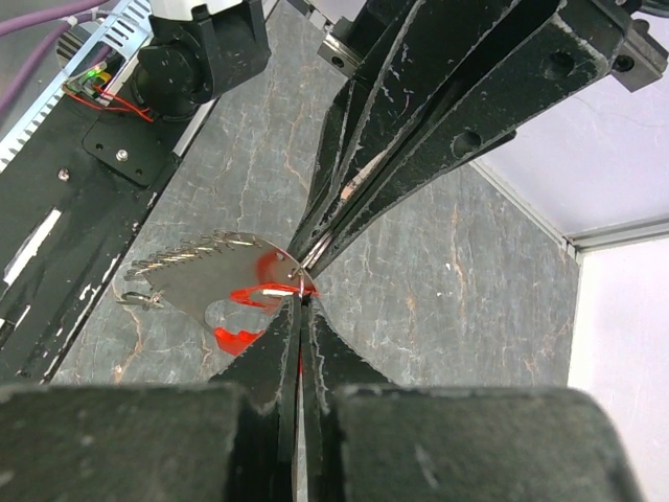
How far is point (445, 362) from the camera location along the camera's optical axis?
2.008 feet

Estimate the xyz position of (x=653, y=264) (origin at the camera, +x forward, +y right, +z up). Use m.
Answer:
(0.795, 0.539, -0.022)

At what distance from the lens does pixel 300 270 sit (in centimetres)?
16.5

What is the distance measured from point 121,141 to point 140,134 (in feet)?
0.066

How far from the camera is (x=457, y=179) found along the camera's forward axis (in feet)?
2.297

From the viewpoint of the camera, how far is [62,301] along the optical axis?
36.2cm

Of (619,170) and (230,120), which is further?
(619,170)

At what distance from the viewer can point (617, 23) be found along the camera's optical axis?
0.118 m

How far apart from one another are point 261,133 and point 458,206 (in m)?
0.329

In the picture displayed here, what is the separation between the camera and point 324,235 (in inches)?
6.41

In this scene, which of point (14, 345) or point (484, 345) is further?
point (484, 345)

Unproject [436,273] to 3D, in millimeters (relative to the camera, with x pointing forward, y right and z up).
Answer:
(634, 140, -31)

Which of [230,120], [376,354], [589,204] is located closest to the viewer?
[230,120]

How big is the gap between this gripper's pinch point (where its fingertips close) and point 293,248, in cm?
2.9

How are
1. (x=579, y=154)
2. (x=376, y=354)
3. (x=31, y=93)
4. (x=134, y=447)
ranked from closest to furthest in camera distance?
(x=134, y=447), (x=31, y=93), (x=376, y=354), (x=579, y=154)

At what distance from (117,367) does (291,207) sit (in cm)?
24.5

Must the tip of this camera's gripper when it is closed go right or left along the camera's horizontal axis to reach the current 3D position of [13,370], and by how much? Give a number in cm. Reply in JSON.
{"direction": "left", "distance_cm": 23.9}

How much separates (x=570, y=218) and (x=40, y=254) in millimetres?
869

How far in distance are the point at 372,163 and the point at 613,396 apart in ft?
2.497

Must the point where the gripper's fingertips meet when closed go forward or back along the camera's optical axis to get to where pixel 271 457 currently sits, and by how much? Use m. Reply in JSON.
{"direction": "back", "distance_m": 0.096}

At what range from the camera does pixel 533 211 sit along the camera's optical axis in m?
0.821

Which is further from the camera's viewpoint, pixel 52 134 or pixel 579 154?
pixel 579 154

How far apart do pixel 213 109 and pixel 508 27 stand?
410 millimetres

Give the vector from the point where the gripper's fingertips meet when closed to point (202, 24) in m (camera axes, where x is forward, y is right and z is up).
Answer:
(0.164, -0.083, 0.177)

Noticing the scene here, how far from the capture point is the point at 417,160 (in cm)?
14.8

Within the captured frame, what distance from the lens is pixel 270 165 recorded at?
0.509 meters

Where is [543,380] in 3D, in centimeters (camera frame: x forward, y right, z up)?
(72.9, 32.7, -20.3)
